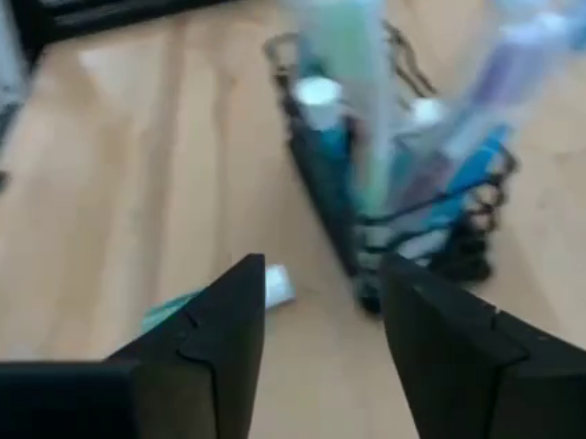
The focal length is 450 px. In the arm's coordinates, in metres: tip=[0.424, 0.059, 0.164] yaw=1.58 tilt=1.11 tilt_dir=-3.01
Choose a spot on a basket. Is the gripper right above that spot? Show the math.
Basket: at (402, 192)
Going straight down, the gripper lands at: (373, 436)
Error right in the picture ~ 0.030 m
Error up in the picture ~ 0.073 m
Picture right, in the arm's axes = (cos(yaw), sin(yaw)) = (cos(1.58), sin(1.58)) = (-0.009, 1.000)
Picture up, in the arm's axes = (-sin(yaw), cos(yaw)) = (-1.000, -0.009)
Move = error right * picture right + error up * picture up = 0.030 * (-0.009, 1.000) + 0.073 * (-1.000, -0.009) = (-0.073, 0.029) m
Target = tip + move = (0.424, 0.059) + (-0.073, 0.029) = (0.351, 0.088) m
Distance to move = sqrt((-0.073)**2 + 0.029**2) = 0.079 m
Lined up (within 0.02 m)? 0.079 >= 0.02, so no
